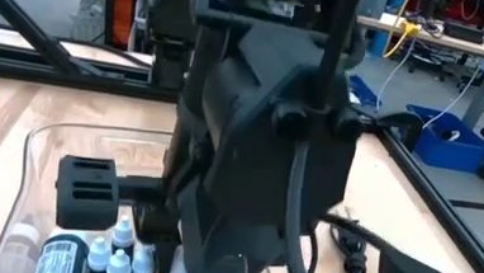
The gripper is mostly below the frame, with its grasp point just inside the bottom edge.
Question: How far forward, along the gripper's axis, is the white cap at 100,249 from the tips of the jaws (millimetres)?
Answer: about 183 millimetres

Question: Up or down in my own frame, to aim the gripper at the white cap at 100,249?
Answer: down

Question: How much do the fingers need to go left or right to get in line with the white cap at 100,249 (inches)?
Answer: left 5.7 inches

